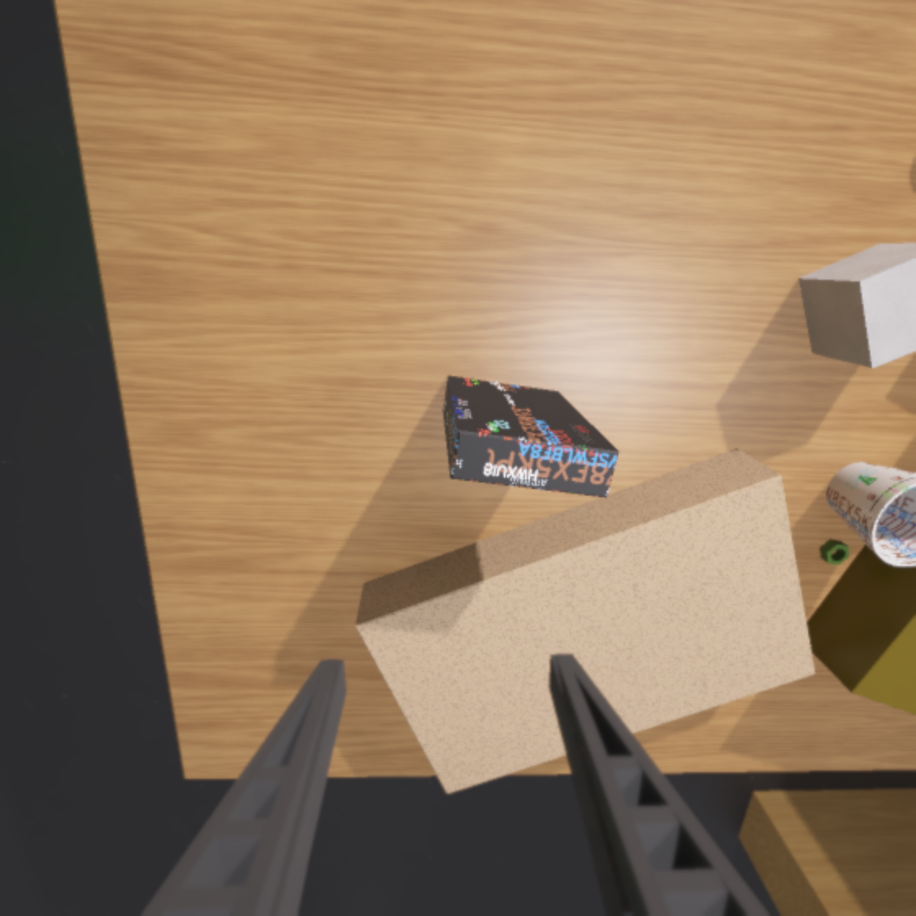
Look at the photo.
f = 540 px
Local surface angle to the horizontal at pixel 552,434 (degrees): 90
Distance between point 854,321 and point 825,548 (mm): 143
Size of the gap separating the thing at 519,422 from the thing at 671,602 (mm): 51
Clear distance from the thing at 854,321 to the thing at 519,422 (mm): 128
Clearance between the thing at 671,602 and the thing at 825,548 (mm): 35
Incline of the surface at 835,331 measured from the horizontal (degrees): 90
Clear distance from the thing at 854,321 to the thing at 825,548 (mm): 115
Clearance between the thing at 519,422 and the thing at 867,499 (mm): 158
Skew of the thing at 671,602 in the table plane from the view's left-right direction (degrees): 21
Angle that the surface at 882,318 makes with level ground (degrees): 0
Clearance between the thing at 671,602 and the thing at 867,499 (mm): 36
